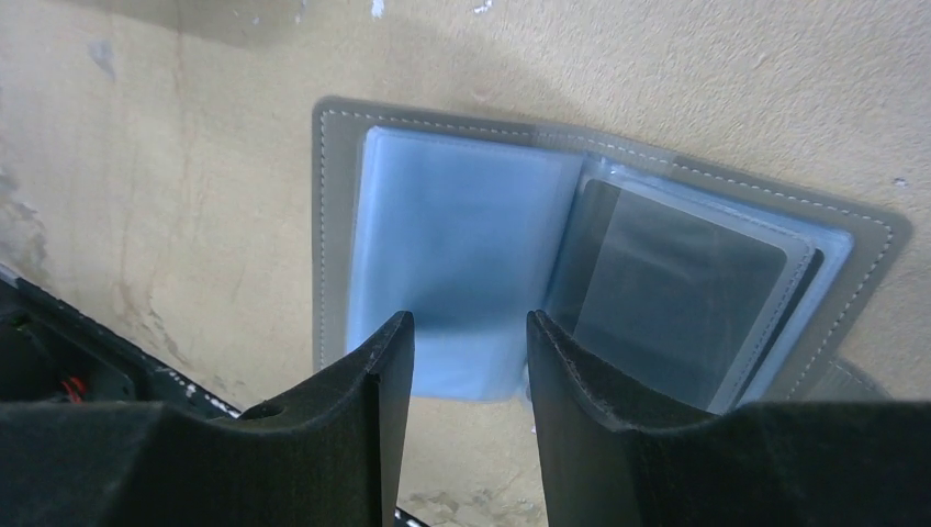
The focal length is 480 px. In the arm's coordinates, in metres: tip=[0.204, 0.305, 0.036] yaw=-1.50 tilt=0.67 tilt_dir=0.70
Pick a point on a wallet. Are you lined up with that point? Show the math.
Wallet: at (703, 268)
Spot straight below the gripper: (477, 312)
Offset right in the picture: about 0.064 m
Offset up in the picture: about 0.021 m
Picture right, in the arm's axes = (cos(yaw), sin(yaw)) = (cos(-1.50), sin(-1.50)) = (0.071, -0.997)
Picture up, in the arm's axes = (-sin(yaw), cos(yaw)) = (0.997, 0.071)
Move = offset right * picture right + offset up * picture up = 0.064 * (0.071, -0.997) + 0.021 * (0.997, 0.071) = (0.025, -0.062) m
Target = tip + move = (0.204, 0.305) + (0.025, -0.062) = (0.229, 0.243) m
Length of the move = sqrt(0.025^2 + (-0.062)^2) = 0.067 m
Lined up (within 0.02 m)? 0.067 >= 0.02, so no
